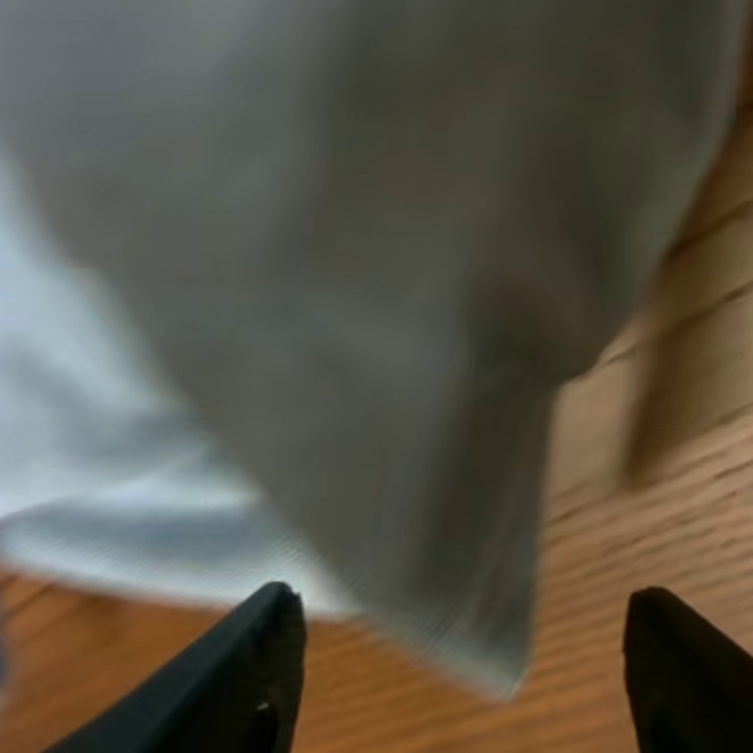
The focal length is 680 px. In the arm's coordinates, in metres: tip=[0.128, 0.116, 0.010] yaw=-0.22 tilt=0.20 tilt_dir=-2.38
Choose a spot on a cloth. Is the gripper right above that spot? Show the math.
Cloth: pixel (233, 243)
Going straight down, the gripper lands at: (477, 507)
Error right in the image: about -0.030 m
Error up in the image: about 0.049 m
Image right, in the arm's axes = (cos(yaw), sin(yaw)) = (cos(-0.22), sin(-0.22)) = (0.976, -0.218)
Image up, in the arm's axes = (-sin(yaw), cos(yaw)) = (0.218, 0.976)
Move = error right * image right + error up * image up = -0.030 * (0.976, -0.218) + 0.049 * (0.218, 0.976) = (-0.019, 0.054) m
Goal = tip + move = (0.128, 0.116) + (-0.019, 0.054) = (0.109, 0.170) m
Length of the move = sqrt((-0.019)^2 + 0.054^2) = 0.057 m
Lined up (within 0.02 m)? 0.057 >= 0.02, so no
